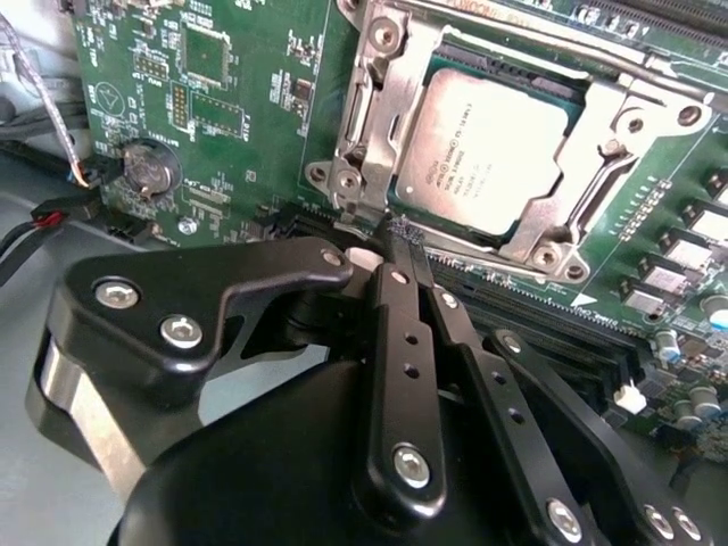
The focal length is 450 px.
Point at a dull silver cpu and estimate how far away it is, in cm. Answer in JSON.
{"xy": [489, 149], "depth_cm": 12.8}
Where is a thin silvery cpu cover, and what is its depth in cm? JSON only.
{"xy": [370, 108], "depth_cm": 13.3}
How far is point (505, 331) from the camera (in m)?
0.125
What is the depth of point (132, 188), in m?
0.183
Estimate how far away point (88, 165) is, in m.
0.176
